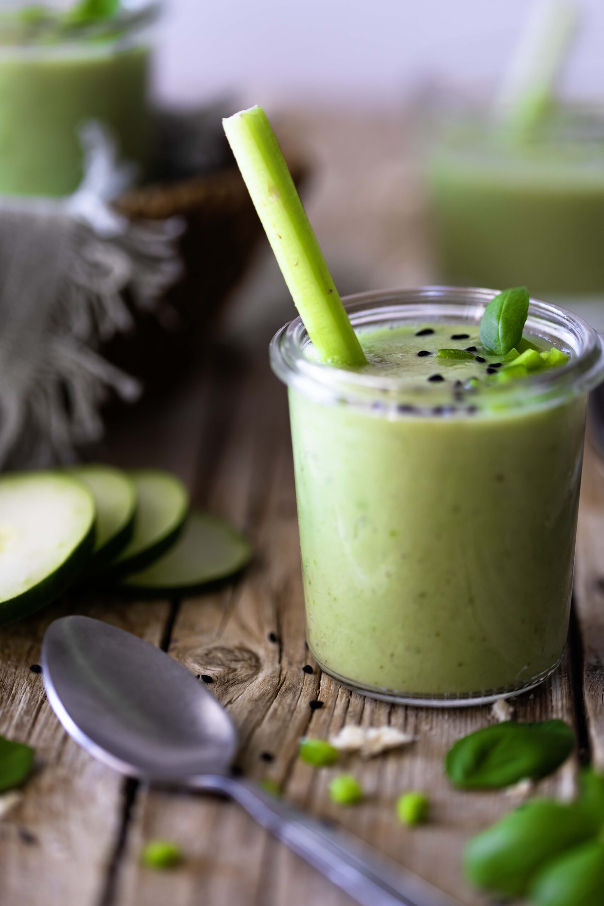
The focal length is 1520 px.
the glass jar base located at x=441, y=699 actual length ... 5 cm
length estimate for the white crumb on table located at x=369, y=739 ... 2 cm
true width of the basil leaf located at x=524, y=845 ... 2 cm
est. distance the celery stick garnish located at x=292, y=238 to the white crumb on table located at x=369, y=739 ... 11 cm
